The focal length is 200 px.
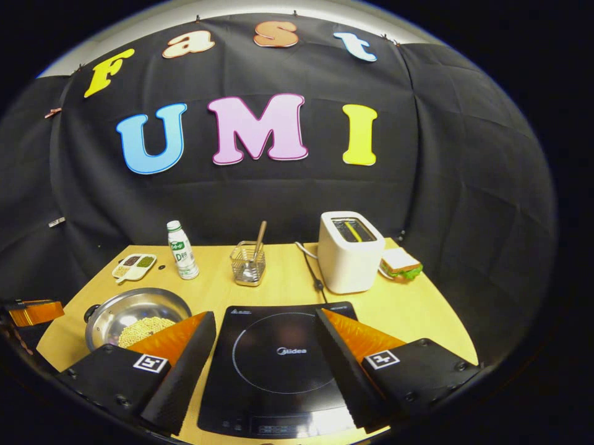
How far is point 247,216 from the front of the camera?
85.0cm

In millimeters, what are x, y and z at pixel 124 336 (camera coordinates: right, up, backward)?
(-383, -306, -247)

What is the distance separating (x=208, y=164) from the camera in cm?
72.2

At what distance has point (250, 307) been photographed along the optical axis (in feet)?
1.27

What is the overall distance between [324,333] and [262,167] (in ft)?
2.50

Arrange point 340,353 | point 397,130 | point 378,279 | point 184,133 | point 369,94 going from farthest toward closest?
point 397,130 → point 369,94 → point 184,133 → point 378,279 → point 340,353

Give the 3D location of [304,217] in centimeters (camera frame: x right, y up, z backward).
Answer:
(3.3, 2.7, -89.9)

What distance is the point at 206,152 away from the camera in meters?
0.70

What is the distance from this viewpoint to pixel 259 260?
0.55m

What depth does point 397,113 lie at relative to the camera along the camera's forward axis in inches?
29.92

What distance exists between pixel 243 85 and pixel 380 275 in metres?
0.94

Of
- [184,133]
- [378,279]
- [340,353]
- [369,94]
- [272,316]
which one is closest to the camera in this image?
[340,353]

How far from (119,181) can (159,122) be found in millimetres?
350

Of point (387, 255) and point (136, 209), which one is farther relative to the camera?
point (136, 209)

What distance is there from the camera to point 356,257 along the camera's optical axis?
437 millimetres

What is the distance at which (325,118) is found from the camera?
736 millimetres

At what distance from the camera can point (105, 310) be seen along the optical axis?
0.26 metres

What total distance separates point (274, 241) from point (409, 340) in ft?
2.43

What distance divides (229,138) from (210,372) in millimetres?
840

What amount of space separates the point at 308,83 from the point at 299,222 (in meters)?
0.73

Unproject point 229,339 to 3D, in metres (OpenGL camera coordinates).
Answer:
(-0.116, -0.251, -0.297)

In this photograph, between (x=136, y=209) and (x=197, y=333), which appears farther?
(x=136, y=209)

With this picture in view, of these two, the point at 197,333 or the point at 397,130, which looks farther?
the point at 397,130
